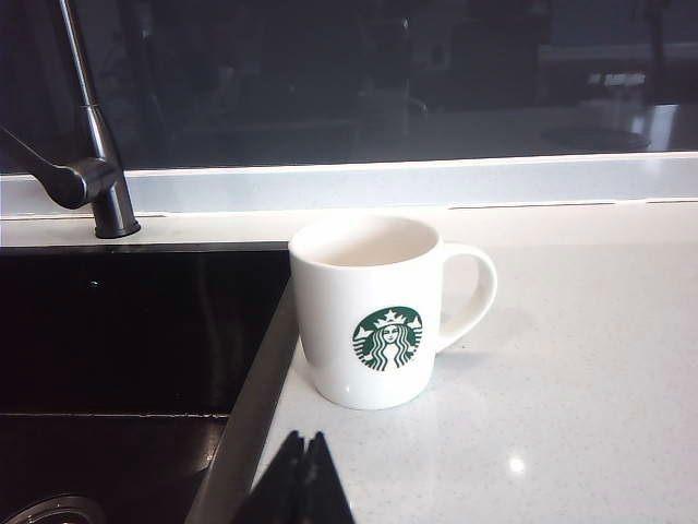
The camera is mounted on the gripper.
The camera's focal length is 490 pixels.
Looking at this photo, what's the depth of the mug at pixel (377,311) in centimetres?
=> Approx. 25.2 cm
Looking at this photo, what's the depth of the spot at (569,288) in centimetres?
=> Approx. 39.6 cm
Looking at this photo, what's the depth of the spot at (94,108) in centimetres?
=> Approx. 53.0 cm
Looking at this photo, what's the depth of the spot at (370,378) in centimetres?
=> Approx. 26.7 cm
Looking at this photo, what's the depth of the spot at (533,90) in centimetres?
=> Approx. 56.3 cm
